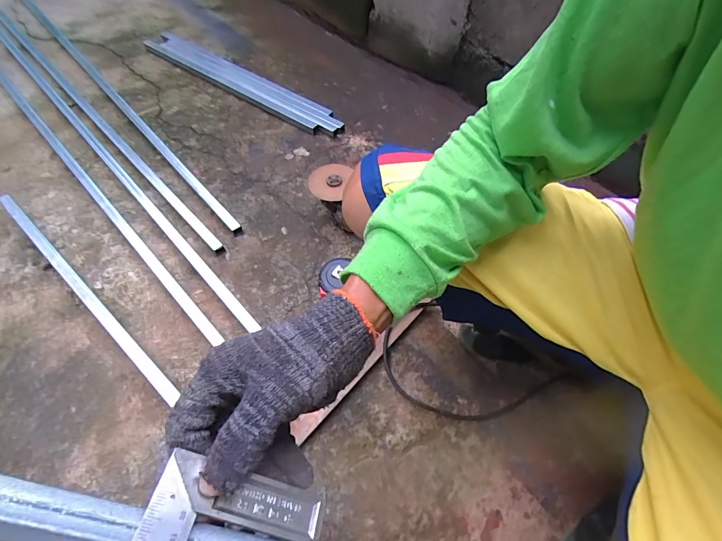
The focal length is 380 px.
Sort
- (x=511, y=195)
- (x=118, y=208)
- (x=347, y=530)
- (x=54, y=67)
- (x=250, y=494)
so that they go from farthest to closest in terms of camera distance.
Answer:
(x=54, y=67) > (x=118, y=208) > (x=347, y=530) > (x=511, y=195) > (x=250, y=494)

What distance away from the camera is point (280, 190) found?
31.44 inches

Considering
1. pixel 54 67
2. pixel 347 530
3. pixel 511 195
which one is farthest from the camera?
pixel 54 67

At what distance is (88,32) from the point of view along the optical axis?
1.081 m

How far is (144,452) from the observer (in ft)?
1.727

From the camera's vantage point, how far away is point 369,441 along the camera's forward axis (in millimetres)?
552

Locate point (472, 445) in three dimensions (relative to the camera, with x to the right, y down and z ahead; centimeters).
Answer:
(16.7, 26.2, 56.0)

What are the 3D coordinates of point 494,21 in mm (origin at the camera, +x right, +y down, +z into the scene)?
(279, -521, 787)

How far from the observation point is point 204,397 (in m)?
0.228

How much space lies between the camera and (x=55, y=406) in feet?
1.813

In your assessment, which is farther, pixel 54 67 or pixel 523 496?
pixel 54 67

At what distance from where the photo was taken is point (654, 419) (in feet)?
1.130

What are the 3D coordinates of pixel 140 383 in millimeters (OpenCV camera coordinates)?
(-337, 173, 576)

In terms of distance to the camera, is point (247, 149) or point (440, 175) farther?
point (247, 149)

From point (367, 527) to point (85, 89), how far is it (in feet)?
3.702

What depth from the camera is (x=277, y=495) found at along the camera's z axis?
9.29 inches

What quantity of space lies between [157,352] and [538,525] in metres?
0.608

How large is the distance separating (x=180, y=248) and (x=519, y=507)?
0.685 metres

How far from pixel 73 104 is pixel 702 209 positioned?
1163 millimetres

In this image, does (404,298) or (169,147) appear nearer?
(404,298)

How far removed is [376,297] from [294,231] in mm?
508

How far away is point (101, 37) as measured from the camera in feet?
3.542

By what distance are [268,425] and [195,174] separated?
28.45 inches
